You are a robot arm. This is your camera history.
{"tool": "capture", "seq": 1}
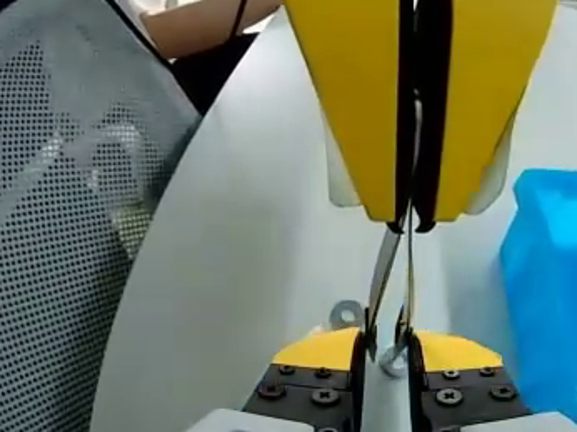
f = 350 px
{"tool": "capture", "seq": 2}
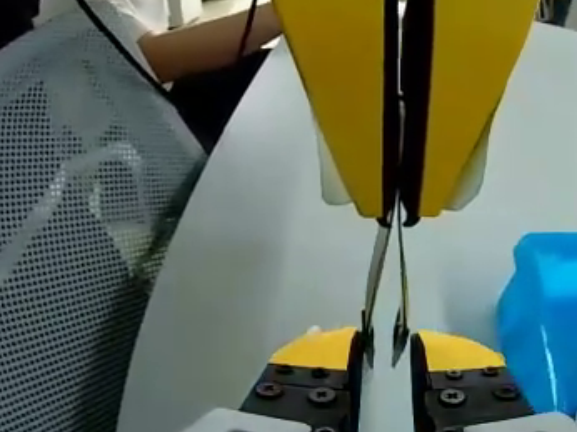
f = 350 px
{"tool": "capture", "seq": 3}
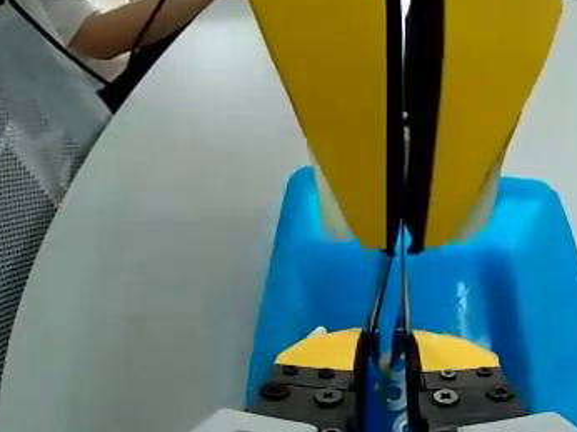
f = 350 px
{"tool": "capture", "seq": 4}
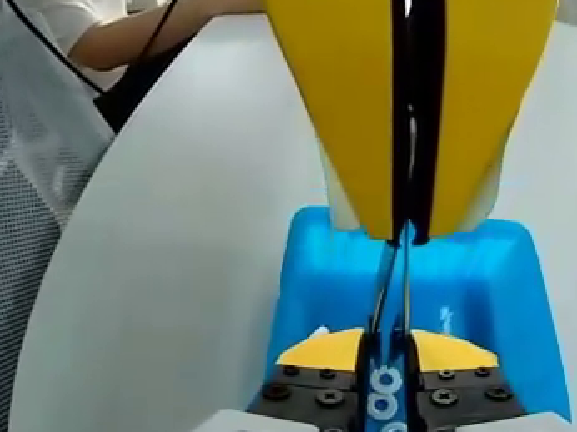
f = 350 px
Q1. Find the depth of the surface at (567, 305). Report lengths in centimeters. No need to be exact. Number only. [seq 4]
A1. 17

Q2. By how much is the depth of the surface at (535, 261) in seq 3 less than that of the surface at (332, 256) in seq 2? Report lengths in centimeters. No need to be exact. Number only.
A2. 7

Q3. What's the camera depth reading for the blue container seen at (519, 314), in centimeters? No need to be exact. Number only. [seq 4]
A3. 14

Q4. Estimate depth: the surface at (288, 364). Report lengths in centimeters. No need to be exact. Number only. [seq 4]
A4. 9

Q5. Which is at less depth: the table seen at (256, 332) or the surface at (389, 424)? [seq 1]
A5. surface at (389, 424)

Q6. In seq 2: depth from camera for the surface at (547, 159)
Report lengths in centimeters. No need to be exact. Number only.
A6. 24

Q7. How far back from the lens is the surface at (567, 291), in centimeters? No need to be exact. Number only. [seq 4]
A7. 17

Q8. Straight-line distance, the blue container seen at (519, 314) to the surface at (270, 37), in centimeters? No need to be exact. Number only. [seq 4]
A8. 42

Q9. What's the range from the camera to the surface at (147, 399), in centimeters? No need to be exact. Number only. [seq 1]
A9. 14

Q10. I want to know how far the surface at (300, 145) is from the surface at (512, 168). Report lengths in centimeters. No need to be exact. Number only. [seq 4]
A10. 18

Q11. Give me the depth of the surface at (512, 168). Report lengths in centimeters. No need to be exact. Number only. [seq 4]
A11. 25

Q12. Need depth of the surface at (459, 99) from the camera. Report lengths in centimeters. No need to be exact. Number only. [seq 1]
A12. 4

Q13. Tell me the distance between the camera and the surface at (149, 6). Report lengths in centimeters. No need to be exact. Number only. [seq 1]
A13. 65

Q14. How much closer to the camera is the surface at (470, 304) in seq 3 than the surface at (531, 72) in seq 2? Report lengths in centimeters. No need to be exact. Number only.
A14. 19

